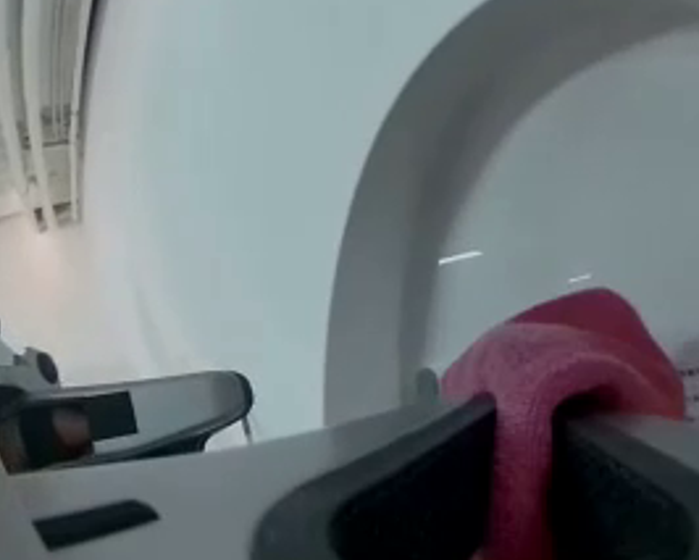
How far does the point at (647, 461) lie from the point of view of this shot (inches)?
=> 2.3 in
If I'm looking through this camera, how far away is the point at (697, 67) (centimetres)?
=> 10.5 cm
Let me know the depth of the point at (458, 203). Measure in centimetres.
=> 22.1 cm
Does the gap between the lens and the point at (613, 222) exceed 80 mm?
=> Yes
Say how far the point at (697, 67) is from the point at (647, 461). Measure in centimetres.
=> 16.1 cm
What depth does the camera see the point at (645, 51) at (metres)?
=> 0.123 m
